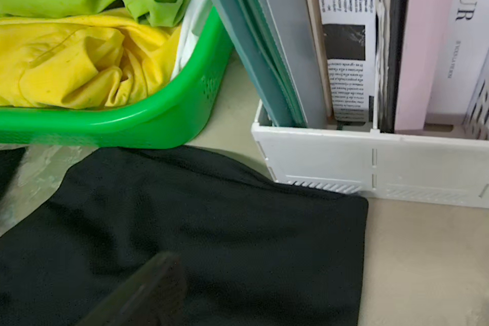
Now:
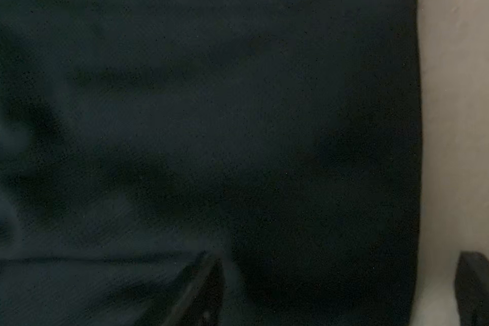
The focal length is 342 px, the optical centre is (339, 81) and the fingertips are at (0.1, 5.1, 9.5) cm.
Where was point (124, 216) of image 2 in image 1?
[205, 311]
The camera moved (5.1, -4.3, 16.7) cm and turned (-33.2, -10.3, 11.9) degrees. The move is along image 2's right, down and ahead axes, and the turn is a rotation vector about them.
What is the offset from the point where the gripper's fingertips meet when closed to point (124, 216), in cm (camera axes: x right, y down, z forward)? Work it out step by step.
Same point in image 1: (205, 311)
Lens distortion: small
Without the rotation = (205, 311) rotated by (33.2, 10.3, -11.9) degrees = (311, 94)
Disparity in x = 311 - 124 = 187 px
Pixels from centre = 311 - 339 = -28 px
Depth = (focal length * move right - pixels from centre * move ahead) / disparity = (342 * 5.1 - (-28) * 16.7) / 187 = (1744.2 - (-467.6)) / 187 = 2211.8 / 187 = 11.8 cm
Right of the camera ≈ -7.4 cm
Down from the camera ≈ 4.4 cm
Offset = (right, down, depth) - fingertips = (-7.4, 4.4, 11.8) - (0.1, 5.1, 9.5) = (-7.5, -0.7, 2.3) cm
Between the fingers? no
